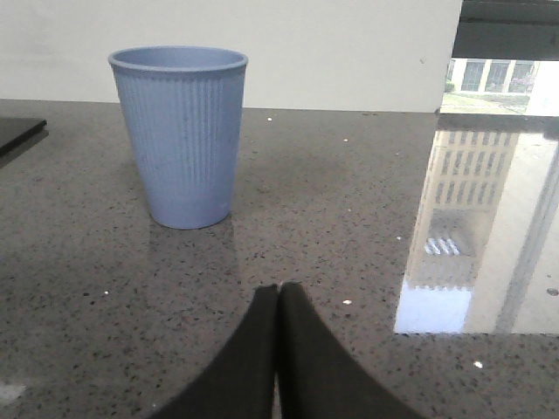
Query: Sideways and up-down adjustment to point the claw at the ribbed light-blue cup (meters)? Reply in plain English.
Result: 0.057 metres to the left and 0.019 metres up.
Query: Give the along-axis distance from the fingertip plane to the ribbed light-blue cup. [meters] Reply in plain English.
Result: Around 0.148 metres forward.
